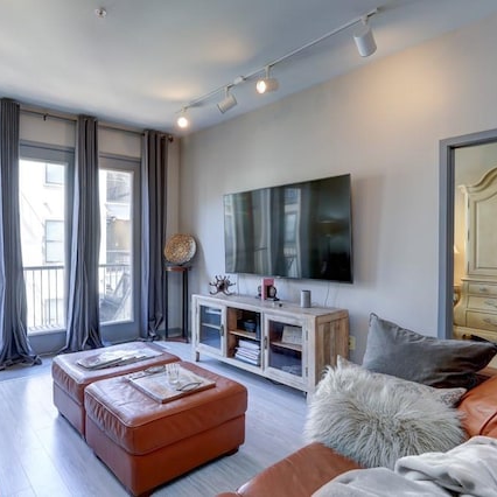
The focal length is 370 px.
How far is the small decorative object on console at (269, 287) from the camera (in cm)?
353.9
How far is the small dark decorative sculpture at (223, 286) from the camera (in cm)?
401.6
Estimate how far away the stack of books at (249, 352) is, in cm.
339.8
